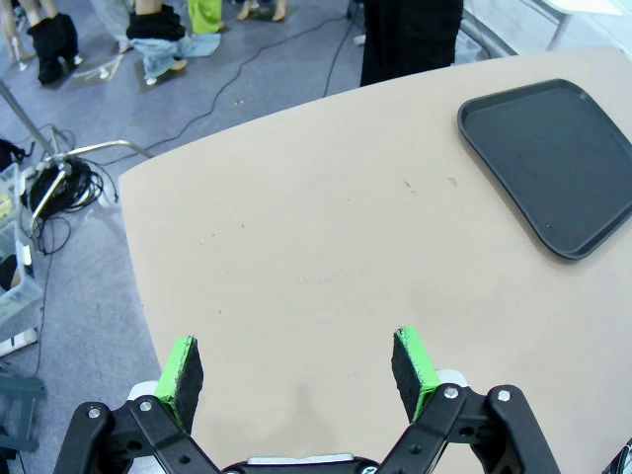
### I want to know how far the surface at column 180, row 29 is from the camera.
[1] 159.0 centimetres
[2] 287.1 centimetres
1

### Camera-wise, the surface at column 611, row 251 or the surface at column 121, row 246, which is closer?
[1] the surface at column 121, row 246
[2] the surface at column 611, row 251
2

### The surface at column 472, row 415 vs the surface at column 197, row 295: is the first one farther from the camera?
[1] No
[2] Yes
1

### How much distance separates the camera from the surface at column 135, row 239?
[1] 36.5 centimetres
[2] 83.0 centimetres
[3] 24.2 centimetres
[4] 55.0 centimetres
1

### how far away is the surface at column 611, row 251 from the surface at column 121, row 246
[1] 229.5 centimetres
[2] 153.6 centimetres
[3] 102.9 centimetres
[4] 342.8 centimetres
2

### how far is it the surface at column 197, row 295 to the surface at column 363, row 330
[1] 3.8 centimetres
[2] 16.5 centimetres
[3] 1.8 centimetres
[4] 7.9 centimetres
2

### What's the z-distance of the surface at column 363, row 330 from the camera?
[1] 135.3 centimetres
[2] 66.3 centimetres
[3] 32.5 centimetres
3

